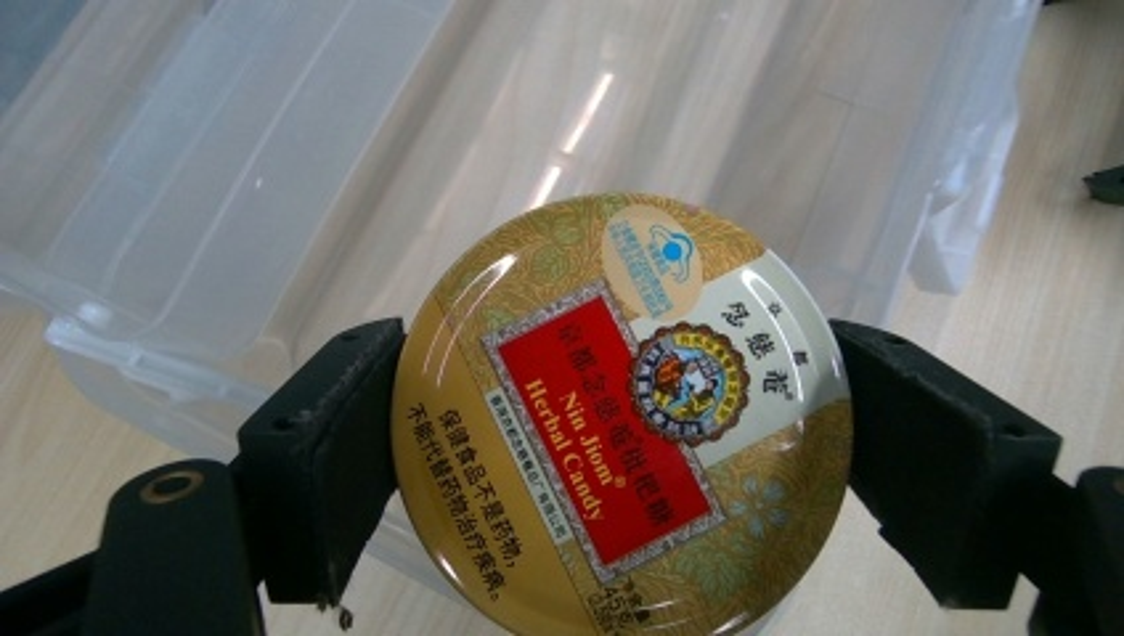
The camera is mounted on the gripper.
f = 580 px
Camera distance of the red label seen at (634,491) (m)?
0.080 m.
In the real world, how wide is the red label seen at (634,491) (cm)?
1.3 cm.
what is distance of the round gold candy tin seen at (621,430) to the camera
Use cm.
8.1 cm.
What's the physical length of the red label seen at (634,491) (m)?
0.034 m.
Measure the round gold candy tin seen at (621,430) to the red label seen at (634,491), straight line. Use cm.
0.9 cm.
